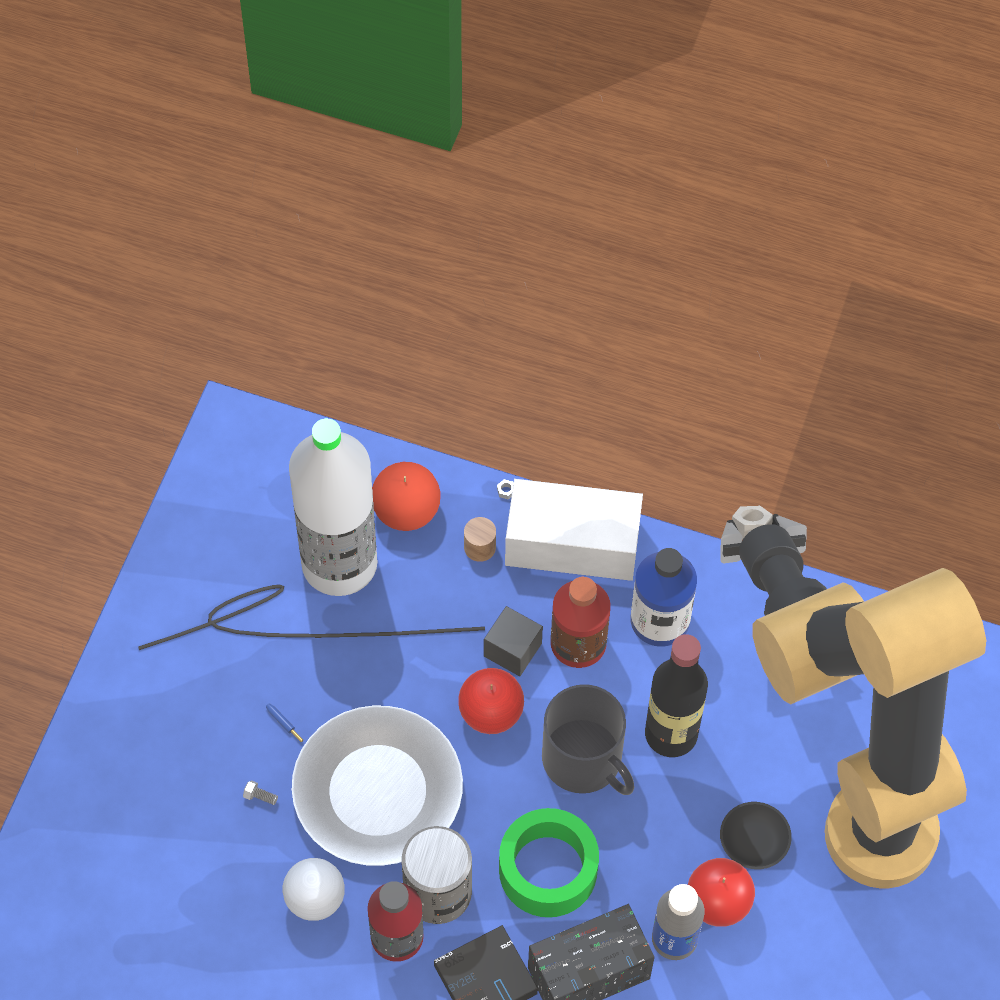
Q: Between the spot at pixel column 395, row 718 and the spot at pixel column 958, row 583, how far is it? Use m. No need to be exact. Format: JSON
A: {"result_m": 0.7}
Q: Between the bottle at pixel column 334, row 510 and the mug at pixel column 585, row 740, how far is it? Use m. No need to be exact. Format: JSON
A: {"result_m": 0.4}
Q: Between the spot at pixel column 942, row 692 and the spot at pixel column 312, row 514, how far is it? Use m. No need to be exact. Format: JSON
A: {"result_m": 0.7}
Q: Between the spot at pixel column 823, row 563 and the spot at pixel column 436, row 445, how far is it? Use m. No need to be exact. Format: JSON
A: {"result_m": 0.6}
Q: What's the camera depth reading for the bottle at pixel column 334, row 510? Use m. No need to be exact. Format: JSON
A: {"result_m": 2.8}
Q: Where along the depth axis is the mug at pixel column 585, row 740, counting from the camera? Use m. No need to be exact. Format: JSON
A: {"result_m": 2.9}
